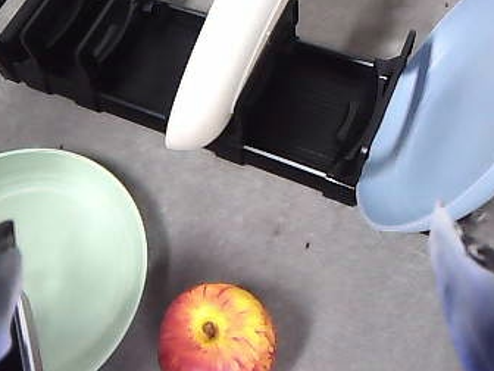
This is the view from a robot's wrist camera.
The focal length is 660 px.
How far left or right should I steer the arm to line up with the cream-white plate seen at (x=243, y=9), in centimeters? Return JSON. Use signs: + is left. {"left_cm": -0.7}
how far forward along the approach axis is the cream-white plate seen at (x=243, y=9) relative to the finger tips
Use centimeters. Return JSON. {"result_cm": 23.6}
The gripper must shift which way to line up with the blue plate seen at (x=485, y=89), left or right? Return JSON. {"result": "right"}
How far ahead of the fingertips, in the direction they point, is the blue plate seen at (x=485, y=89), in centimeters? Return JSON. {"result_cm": 27.9}
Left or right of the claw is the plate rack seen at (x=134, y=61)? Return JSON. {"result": "left"}
